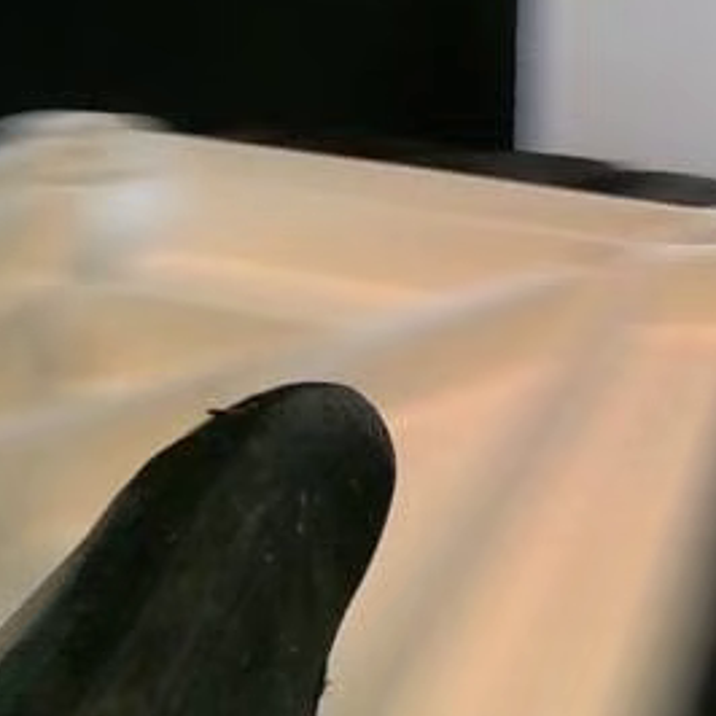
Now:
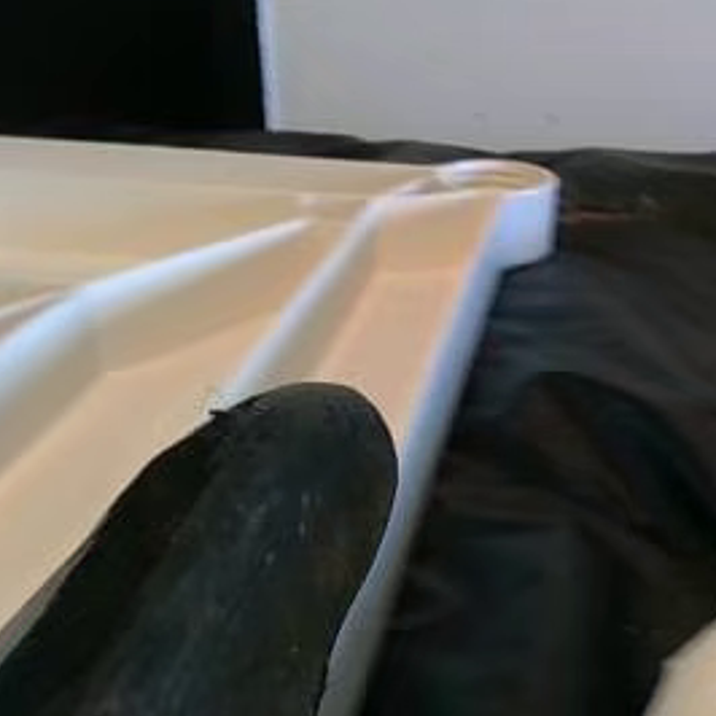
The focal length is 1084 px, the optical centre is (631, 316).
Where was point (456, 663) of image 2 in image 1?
out of view
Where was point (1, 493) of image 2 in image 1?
hidden
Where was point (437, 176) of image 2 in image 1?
[708, 224]
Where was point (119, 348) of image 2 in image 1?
hidden
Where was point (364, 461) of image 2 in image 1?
on the gripper
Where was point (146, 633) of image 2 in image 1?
on the gripper
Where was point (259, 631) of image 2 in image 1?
on the gripper
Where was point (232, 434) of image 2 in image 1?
on the gripper
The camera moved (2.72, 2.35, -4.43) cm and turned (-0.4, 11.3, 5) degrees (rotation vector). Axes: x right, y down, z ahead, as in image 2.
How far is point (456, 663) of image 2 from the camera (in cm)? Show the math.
In image 1: out of view, so can't triangulate
Depth by eye ≈ 22.9 cm
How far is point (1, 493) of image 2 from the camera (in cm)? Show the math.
In image 1: hidden, so can't triangulate
Depth by eye ≈ 27.5 cm
